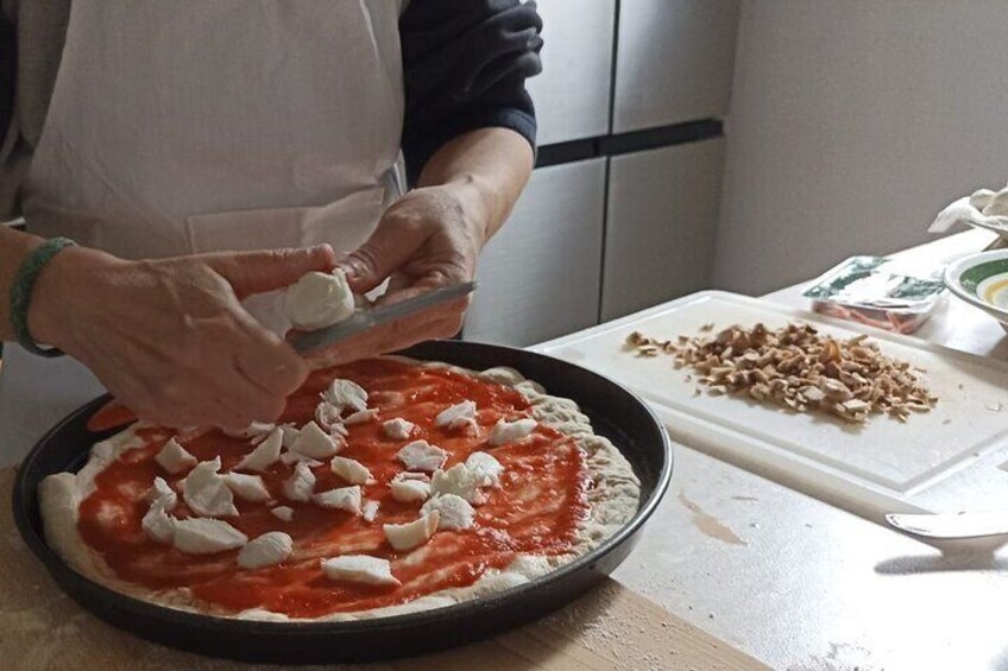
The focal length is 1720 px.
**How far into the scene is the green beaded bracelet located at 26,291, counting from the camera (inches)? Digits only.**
34.6

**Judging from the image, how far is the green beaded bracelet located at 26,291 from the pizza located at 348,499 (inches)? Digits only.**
7.7

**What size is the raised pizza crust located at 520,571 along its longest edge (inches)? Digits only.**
12.1

